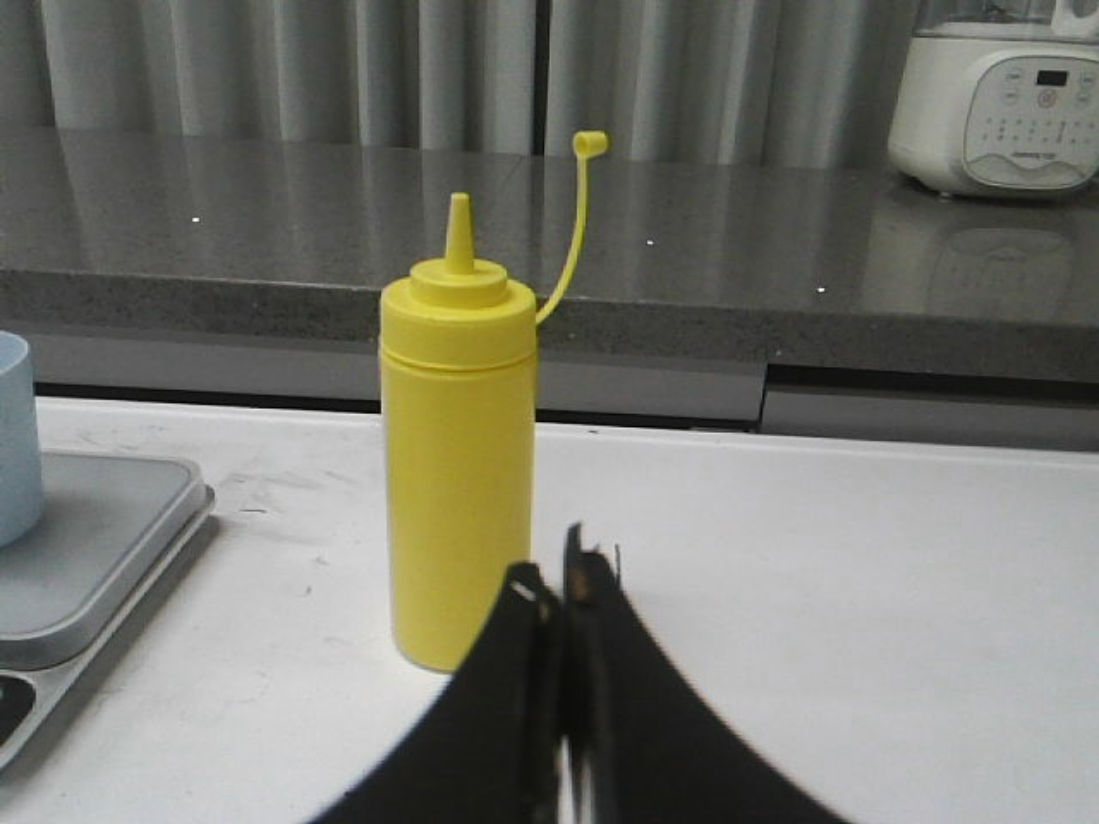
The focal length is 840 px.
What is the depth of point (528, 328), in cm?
32.6
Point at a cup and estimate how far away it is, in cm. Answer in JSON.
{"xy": [24, 462], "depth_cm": 37.8}
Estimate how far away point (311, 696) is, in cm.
35.6
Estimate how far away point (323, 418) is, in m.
0.60
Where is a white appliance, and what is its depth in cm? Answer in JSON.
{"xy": [998, 103], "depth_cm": 85.3}
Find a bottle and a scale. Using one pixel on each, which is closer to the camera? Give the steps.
Bottle: pixel (459, 339), depth ≈ 30.7 cm
Scale: pixel (115, 536), depth ≈ 39.2 cm
Comparison: 30.7 < 39.2
Closer: bottle
